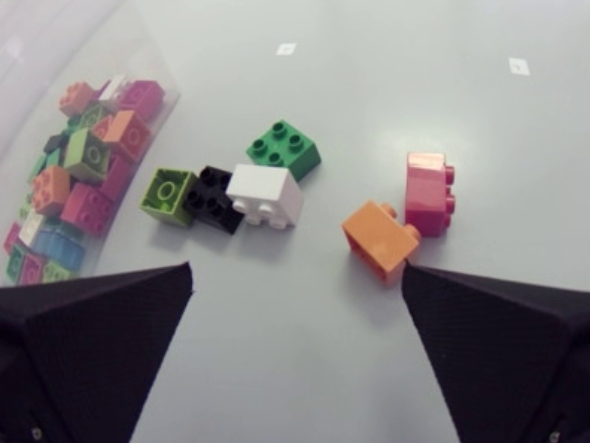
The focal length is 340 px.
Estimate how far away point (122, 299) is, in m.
0.064
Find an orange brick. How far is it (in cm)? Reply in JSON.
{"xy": [380, 236], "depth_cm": 14.3}
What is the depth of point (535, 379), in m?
0.040
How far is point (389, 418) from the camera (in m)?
0.126
